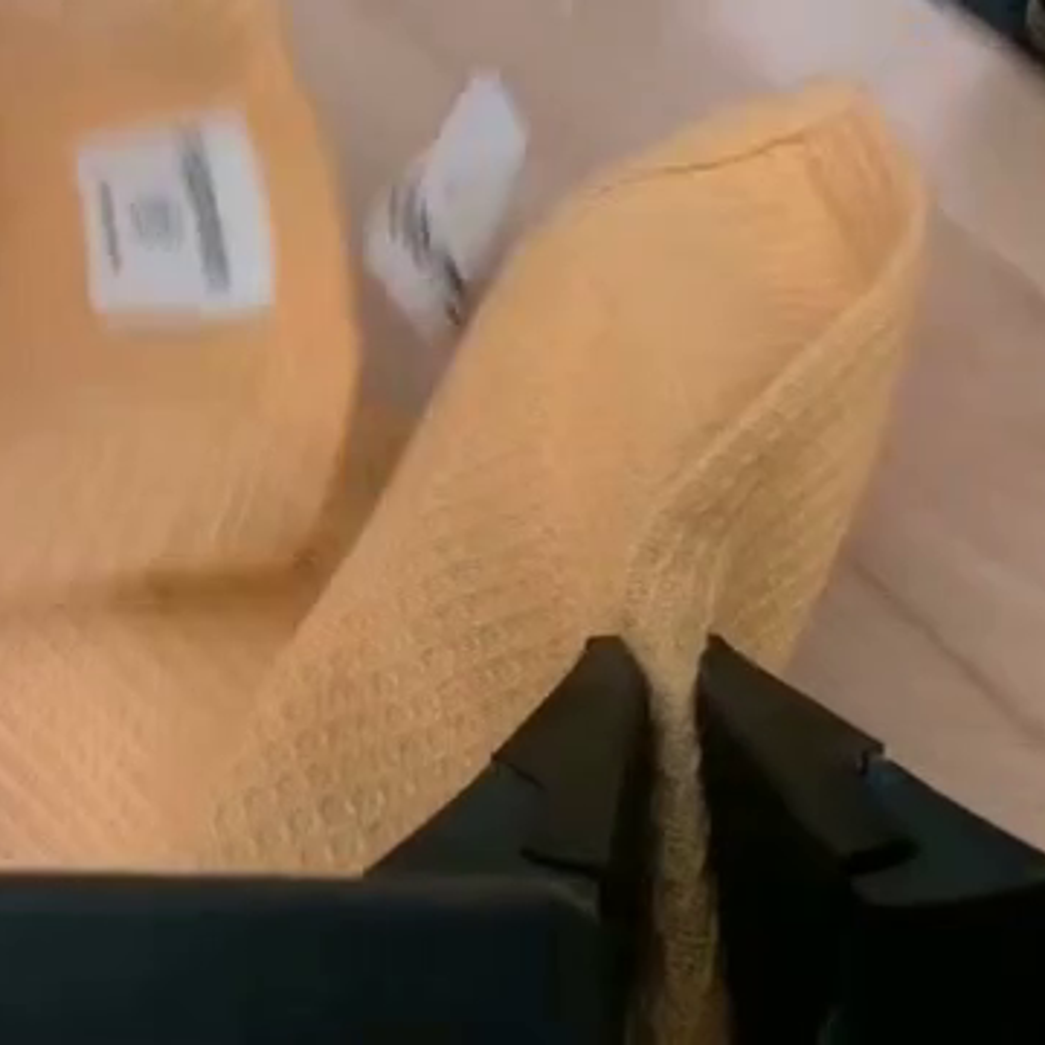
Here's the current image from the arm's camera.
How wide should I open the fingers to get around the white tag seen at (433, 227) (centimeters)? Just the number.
2.2
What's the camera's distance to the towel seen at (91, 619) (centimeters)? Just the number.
13.2
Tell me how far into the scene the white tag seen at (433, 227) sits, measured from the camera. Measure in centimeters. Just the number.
18.0
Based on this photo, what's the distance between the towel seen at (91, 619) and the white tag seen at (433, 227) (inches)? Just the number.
3.7
